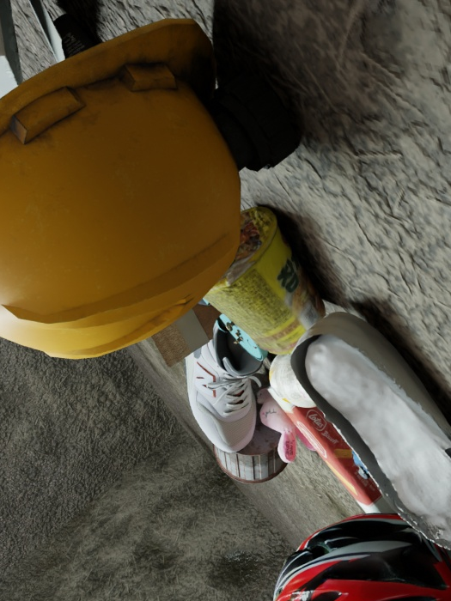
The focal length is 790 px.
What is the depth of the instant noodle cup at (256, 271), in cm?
69.1
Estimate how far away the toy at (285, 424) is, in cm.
107.6
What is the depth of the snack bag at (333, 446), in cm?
102.0
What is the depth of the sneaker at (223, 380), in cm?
102.4
